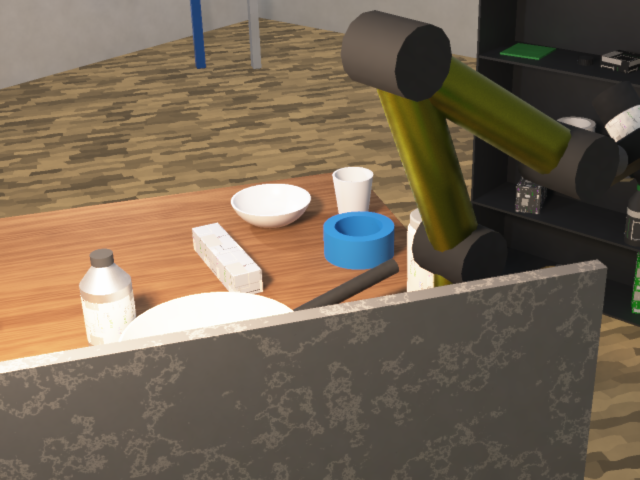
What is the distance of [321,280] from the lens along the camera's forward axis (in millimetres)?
1479

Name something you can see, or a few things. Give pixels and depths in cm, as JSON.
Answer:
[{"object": "bottle", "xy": [106, 299], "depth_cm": 126.7}]

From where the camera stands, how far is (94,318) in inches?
50.43

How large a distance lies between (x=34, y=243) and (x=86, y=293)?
0.401m

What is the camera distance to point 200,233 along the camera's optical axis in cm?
155.0

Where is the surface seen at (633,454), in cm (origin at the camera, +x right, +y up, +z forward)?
(65.6, -44.9, 204.9)

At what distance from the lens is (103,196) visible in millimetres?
3368

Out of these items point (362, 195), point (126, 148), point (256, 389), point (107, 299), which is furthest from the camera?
point (126, 148)

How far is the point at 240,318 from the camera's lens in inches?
53.32

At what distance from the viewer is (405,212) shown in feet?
10.411

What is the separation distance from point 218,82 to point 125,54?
755mm

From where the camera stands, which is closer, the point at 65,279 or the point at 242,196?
the point at 65,279

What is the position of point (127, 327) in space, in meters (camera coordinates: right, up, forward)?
(-0.253, -0.115, 1.285)

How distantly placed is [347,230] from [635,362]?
110.3 cm

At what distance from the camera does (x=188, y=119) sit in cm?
407.1

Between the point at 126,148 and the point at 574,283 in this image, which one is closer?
the point at 574,283

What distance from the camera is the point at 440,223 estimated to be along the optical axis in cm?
110.6

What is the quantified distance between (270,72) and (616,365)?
2721mm
